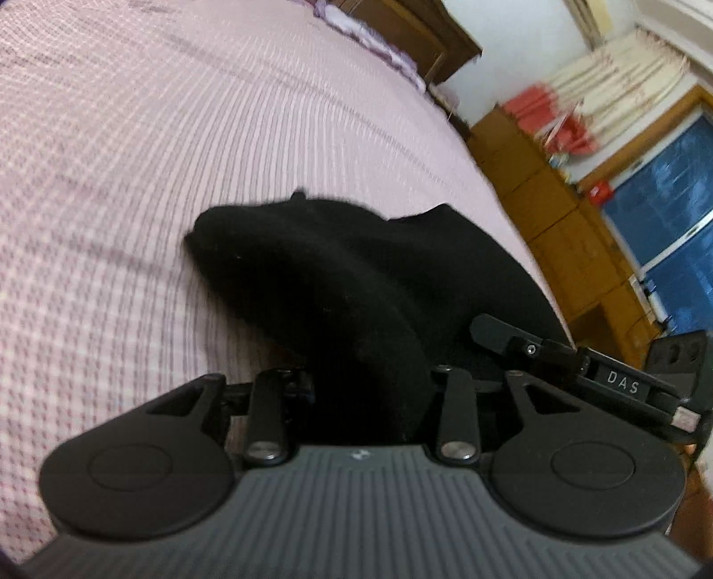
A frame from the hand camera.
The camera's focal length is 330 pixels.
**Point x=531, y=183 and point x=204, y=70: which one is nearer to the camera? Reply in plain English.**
Should be point x=204, y=70.

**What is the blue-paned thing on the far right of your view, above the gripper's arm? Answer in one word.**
Window

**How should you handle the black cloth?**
Keep a firm but gentle grip on it and lift it slowly so it doesn't snag or slip.

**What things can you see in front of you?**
I can see dark fabric between gripper jaws, a pink checked cover, wooden furniture, a window and a red-and-cream curtain.

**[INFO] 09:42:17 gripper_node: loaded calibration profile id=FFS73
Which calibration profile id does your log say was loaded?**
Profile FFS73

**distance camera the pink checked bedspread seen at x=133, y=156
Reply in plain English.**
Close to 0.187 meters.

